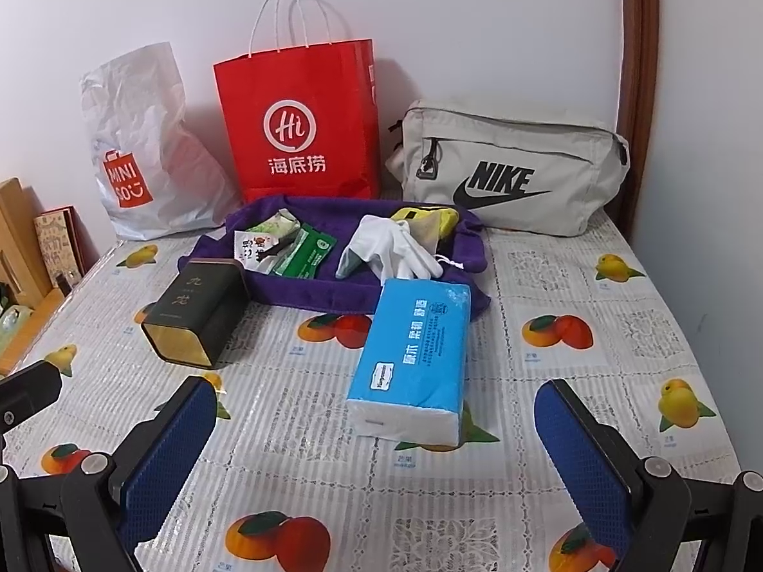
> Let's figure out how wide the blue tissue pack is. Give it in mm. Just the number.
85
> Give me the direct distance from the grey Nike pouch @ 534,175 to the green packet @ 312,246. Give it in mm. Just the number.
331
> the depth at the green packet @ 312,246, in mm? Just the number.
542
